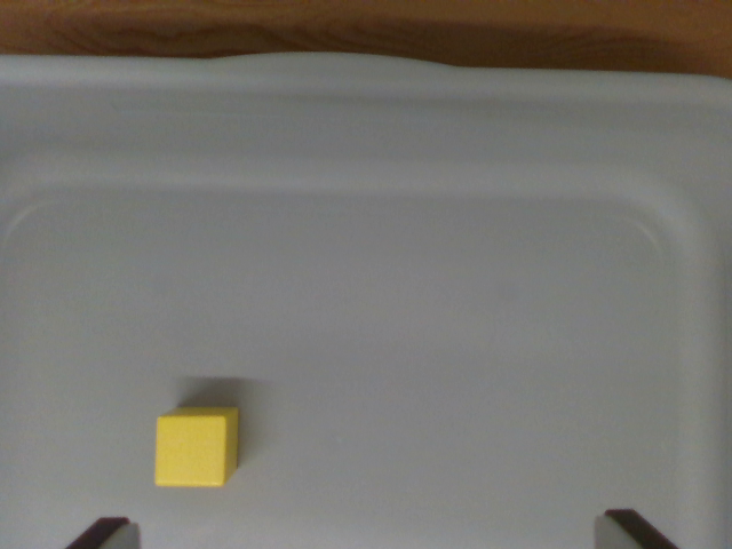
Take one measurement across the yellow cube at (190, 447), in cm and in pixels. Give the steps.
True size: about 5.3 cm
Endpoints: (156, 447), (237, 447)
Size in pixels = 237 - 156 = 81 px
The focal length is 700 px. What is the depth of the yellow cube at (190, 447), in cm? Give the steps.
Depth = focal length * true size / size in pixels = 700 * 5.3 / 81 = 45.8 cm
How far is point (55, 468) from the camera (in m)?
0.483
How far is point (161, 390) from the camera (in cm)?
48.7
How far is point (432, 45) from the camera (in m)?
0.504
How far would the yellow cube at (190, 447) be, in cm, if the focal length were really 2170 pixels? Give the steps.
Depth = focal length * true size / size in pixels = 2170 * 5.3 / 81 = 142.0 cm
